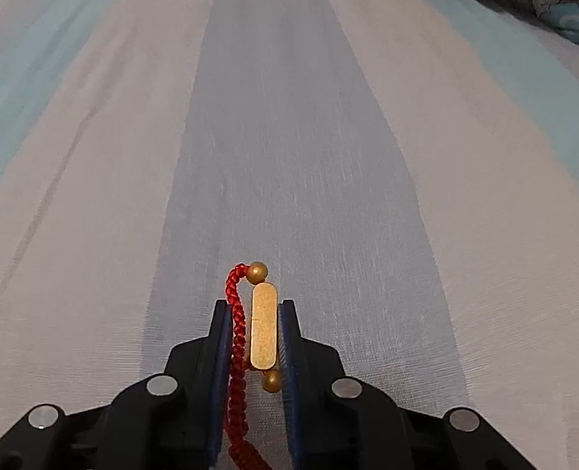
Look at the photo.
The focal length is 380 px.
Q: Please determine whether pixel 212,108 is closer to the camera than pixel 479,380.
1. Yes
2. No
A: 2
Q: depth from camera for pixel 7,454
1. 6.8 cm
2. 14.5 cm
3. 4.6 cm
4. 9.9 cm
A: 3
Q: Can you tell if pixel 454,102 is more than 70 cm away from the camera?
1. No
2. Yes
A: 1
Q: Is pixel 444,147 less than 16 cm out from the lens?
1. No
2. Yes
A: 1
